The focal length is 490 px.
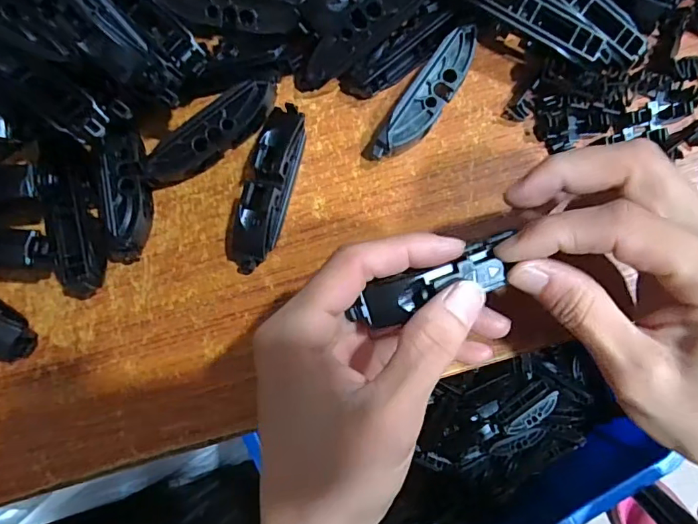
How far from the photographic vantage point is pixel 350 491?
5.75 inches

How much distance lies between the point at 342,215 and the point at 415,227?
0.037m

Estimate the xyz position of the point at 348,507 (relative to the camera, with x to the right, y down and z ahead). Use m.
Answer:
(0.000, 0.075, 0.148)

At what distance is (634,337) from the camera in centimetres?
14.9

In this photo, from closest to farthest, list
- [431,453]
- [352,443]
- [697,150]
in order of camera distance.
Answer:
[352,443] < [697,150] < [431,453]

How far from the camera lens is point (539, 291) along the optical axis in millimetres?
164

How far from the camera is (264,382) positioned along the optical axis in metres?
0.164

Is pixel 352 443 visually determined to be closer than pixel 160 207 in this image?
Yes

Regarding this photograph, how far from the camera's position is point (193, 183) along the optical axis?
0.852 feet

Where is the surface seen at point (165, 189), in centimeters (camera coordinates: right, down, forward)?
(-9.1, -3.7, 26.0)

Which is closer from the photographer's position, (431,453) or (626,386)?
(626,386)

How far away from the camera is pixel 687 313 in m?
0.139

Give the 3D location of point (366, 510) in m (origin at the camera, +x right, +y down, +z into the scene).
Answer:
(0.006, 0.077, 0.150)

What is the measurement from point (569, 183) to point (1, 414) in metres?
0.280

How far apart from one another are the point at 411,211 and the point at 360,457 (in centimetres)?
12.8

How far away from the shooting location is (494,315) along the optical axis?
0.186 metres

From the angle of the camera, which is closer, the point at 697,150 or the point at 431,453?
the point at 697,150

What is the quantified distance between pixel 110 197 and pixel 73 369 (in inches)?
3.38

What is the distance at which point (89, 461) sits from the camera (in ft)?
0.804

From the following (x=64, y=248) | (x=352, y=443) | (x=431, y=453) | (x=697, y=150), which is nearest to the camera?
(x=352, y=443)

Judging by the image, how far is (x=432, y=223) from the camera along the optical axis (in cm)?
23.6

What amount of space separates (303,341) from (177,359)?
111 millimetres

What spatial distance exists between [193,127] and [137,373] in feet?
0.399
